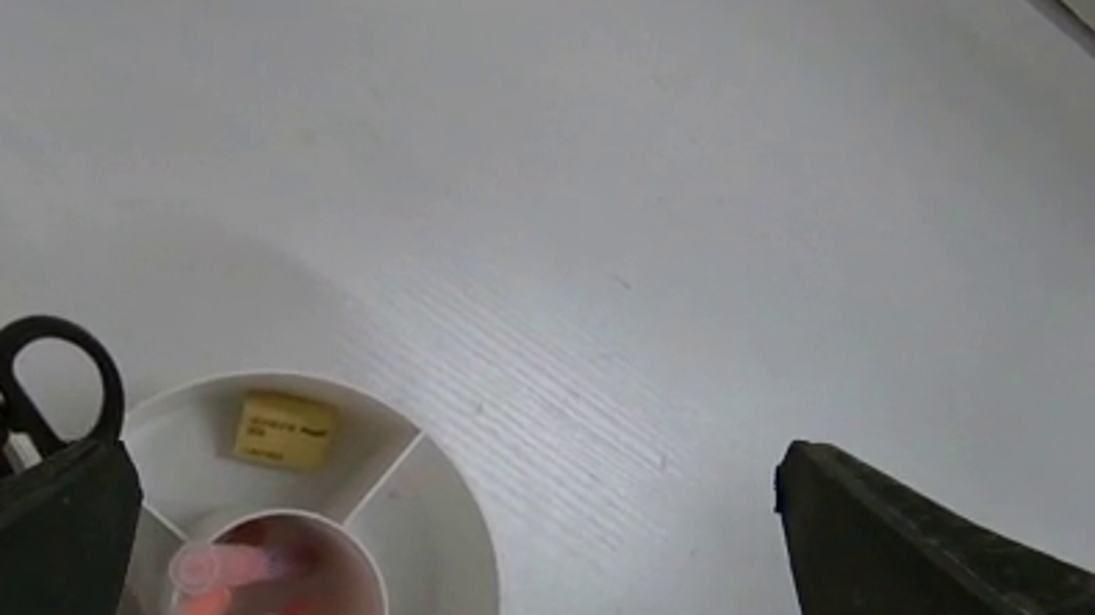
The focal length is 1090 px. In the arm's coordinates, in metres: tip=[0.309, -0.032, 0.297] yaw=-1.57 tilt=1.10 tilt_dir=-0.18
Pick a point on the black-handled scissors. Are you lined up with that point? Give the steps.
Black-handled scissors: at (12, 439)
Going straight down, the gripper lands at: (278, 502)
Gap right in the picture ~ -0.071 m
Gap up in the picture ~ 0.016 m
Picture right, in the arm's axes = (cos(yaw), sin(yaw)) = (cos(-1.57), sin(-1.57)) = (0.001, -1.000)
Picture up, in the arm's axes = (-sin(yaw), cos(yaw)) = (1.000, 0.001)
Move = gap right * picture right + gap up * picture up = -0.071 * (0.001, -1.000) + 0.016 * (1.000, 0.001) = (0.016, 0.071) m
New position = tip + move = (0.309, -0.032) + (0.016, 0.071) = (0.325, 0.039) m
Distance to move = sqrt(0.016**2 + 0.071**2) = 0.073 m
Lined up (within 0.02 m)? 0.073 >= 0.02, so no
